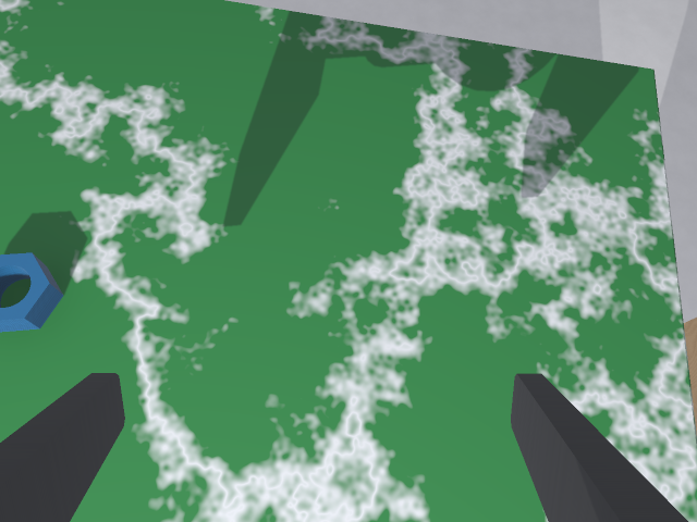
(1) The nut, left of the hand or right of it?
Solution: Left!
(2) Which way must you shift to be aligned with pixel x=552, y=361: left or right?
Solution: Right!
(3) Gripper needs to face pixel x=147, y=455. What's the shift across and up/down in centimeters? Roughly is fine.
Solution: Approximately 6 centimetres left and 4 centimetres down.
(4) How far left or right should I steer the arm to line up with pixel x=87, y=77 in centimeters? Roughly is fine.
Solution: Maybe 11 centimetres left.
(5) By how much should the gripper move forward to bring its tips level with the nut in centimeters? Roughly is fine.
Solution: 5 centimetres more.
